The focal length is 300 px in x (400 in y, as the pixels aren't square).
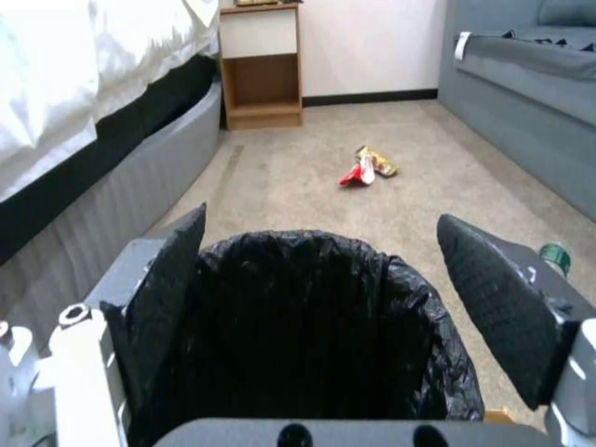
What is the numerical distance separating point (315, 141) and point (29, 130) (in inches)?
43.88

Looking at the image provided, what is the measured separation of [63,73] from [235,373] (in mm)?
472

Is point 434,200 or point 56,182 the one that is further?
point 434,200

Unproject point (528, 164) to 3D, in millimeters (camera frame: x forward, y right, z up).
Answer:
(1064, 805, 160)

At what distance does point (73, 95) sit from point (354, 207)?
0.739 meters

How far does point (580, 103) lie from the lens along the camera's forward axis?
82.5 cm

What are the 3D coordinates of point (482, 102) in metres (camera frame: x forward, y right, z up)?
(1.329, 0.803, 0.401)

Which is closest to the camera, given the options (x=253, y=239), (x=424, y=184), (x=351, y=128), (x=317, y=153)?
(x=253, y=239)

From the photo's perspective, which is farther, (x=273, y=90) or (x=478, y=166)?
(x=273, y=90)

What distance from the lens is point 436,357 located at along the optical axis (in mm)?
239

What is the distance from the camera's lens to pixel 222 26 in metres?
1.431

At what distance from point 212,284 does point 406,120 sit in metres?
1.499

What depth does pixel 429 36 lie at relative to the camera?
68.68 inches

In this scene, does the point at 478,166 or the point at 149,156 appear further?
the point at 478,166

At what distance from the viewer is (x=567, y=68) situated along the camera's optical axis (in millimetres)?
865

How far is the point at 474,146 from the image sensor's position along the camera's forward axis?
1.287 m

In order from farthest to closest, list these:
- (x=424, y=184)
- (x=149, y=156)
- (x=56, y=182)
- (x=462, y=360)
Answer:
(x=424, y=184) → (x=149, y=156) → (x=56, y=182) → (x=462, y=360)

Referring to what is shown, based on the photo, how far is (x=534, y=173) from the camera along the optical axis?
103.7 cm

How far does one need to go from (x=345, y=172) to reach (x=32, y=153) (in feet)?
3.043

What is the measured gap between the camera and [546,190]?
3.215ft

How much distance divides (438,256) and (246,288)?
0.599m

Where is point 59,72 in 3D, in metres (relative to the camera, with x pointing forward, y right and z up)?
(0.494, -0.391, 0.187)

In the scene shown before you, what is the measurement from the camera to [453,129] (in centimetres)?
145.7
